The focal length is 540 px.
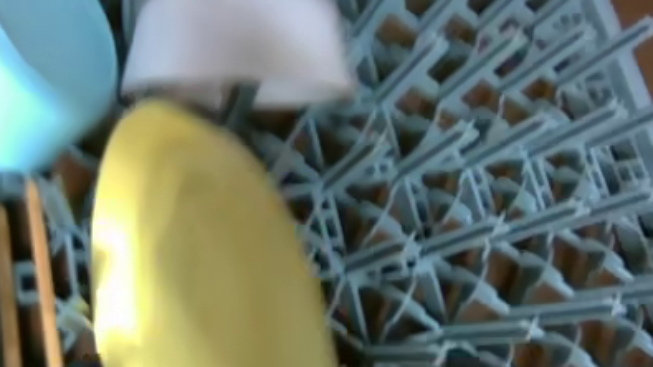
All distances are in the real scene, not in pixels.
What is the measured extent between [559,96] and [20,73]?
1.230 ft

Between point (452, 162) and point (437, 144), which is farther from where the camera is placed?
point (452, 162)

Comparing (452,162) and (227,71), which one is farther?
(452,162)

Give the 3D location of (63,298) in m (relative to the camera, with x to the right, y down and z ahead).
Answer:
(-0.143, 0.062, 0.275)

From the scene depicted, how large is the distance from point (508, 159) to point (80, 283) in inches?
11.72

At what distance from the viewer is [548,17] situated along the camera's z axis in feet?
1.43

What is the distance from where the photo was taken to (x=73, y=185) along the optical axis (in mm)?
286

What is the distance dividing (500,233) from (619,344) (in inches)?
4.49

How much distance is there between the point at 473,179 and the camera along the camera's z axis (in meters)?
0.38

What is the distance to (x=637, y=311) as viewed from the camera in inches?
15.66

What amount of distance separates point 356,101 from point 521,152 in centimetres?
12.9

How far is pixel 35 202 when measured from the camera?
0.28m

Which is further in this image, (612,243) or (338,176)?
(612,243)

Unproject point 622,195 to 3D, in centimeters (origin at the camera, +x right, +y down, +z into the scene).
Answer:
(20.9, 0.9, 40.8)

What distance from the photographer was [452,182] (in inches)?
14.87

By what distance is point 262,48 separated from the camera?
0.848 feet

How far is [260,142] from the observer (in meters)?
0.34

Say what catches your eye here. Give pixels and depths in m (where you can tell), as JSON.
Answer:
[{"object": "yellow plate", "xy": [210, 305]}, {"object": "pink bowl", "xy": [237, 40], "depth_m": 0.256}]
